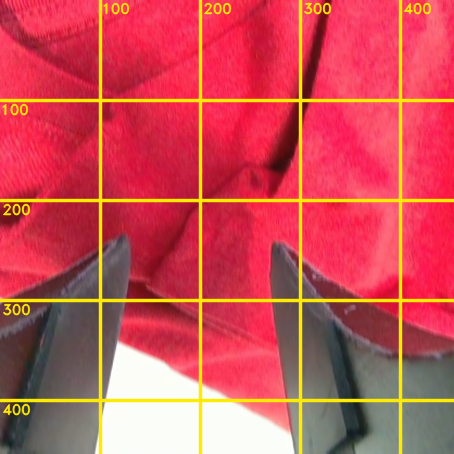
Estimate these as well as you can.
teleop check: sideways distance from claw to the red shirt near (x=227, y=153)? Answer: Right 1.0 cm
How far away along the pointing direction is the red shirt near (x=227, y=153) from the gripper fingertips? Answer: Around 3.3 cm
